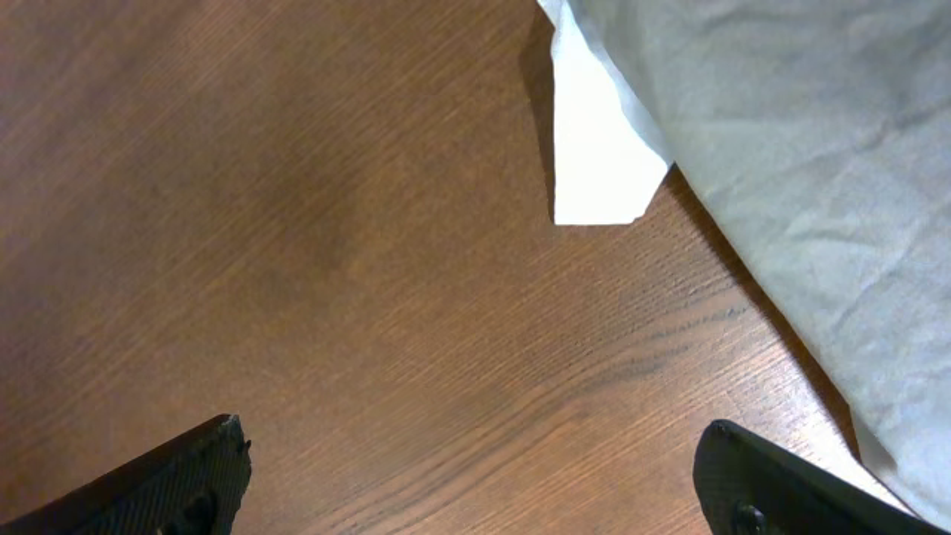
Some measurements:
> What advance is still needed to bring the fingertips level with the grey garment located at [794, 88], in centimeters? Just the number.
14.7
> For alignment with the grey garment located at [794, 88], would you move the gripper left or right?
right
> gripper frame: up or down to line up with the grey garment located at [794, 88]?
up
